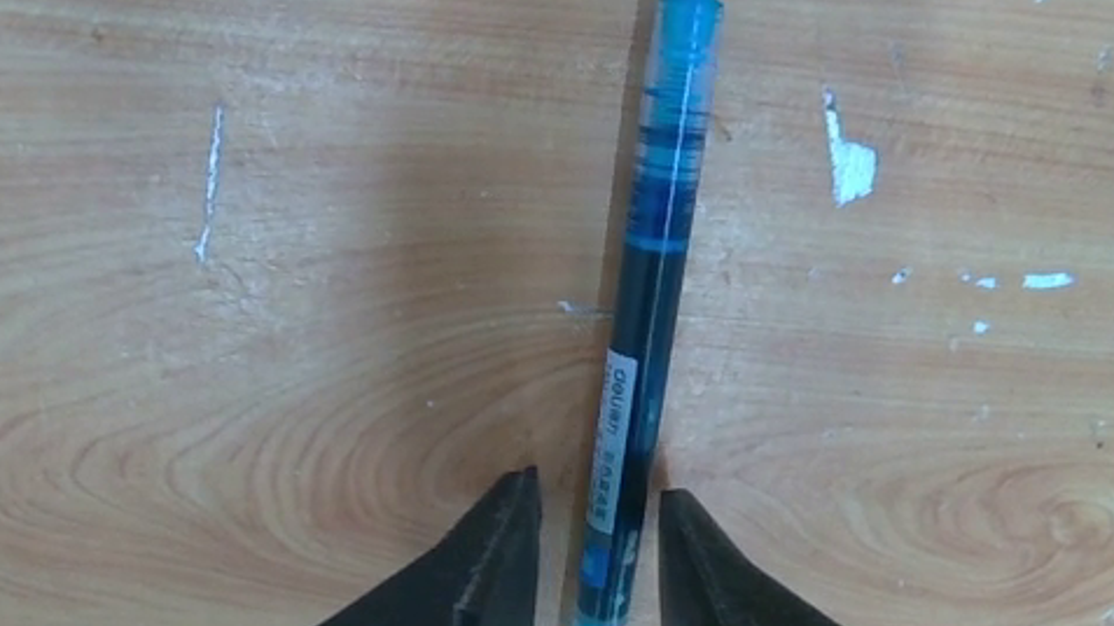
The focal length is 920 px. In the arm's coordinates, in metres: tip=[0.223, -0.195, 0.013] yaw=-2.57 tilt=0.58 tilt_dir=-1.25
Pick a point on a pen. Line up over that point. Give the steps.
Pen: pixel (680, 87)
Going straight down, the gripper lands at: (593, 502)
Offset right in the image ≈ 0.010 m
Offset up in the image ≈ 0.064 m
Image right, in the arm's axes = (cos(yaw), sin(yaw)) = (cos(-2.57), sin(-2.57)) = (-0.841, -0.541)
Image up, in the arm's axes = (-sin(yaw), cos(yaw)) = (0.541, -0.841)
Move = offset right · image right + offset up · image up = 0.010 · (-0.841, -0.541) + 0.064 · (0.541, -0.841) = (0.026, -0.059) m
New position = tip + move = (0.223, -0.195) + (0.026, -0.059) = (0.249, -0.254) m
Distance to move = √(0.026² + (-0.059)²) = 0.064 m
Already lined up (within 0.02 m)? 0.064 ≥ 0.02, so no
